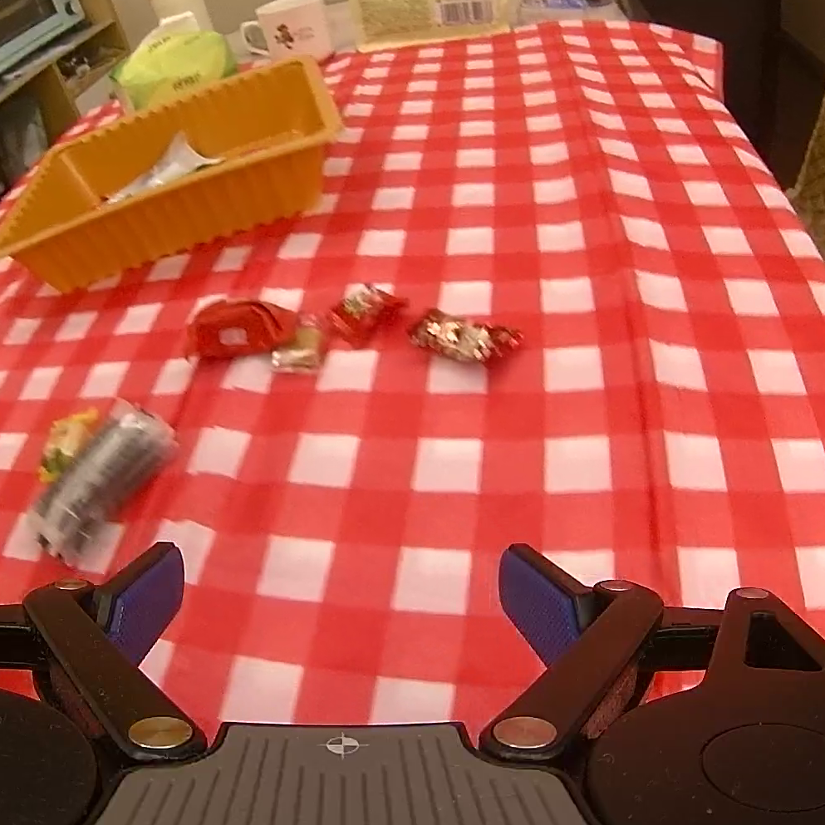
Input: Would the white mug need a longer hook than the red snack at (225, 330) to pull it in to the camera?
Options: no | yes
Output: yes
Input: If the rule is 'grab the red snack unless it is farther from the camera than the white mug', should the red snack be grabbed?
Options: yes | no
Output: yes
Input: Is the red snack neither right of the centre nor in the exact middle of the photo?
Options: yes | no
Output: yes
